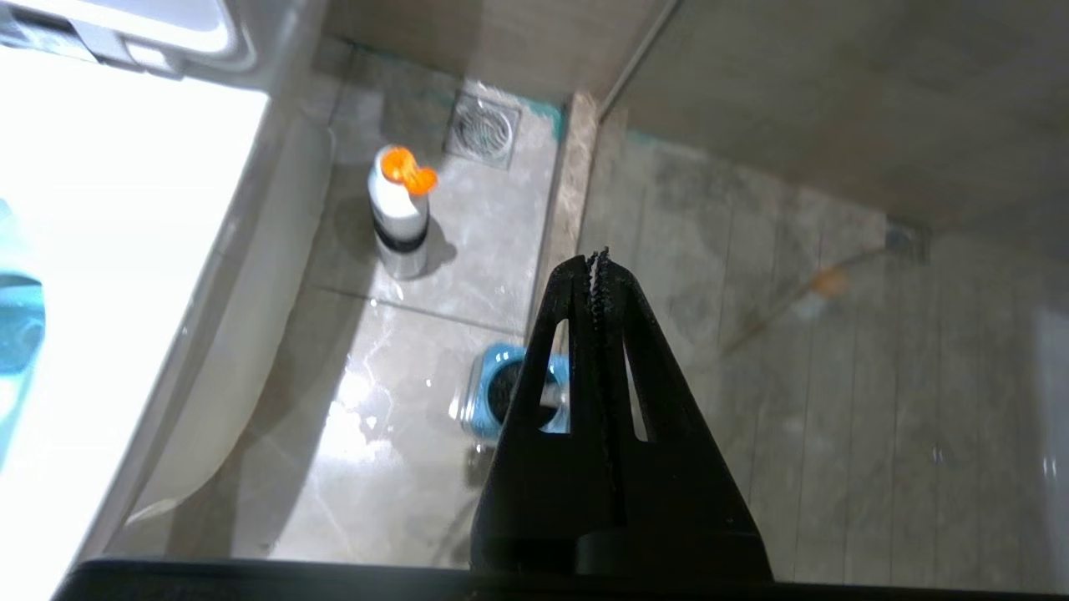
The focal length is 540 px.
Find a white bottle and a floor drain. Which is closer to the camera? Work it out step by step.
White bottle: at (402, 182), depth ≈ 50.0 cm
Floor drain: at (480, 138), depth ≈ 81.8 cm
Comparison: 50.0 < 81.8
Closer: white bottle
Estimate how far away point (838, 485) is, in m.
0.808
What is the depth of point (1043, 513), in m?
0.887
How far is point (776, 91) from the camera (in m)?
0.706
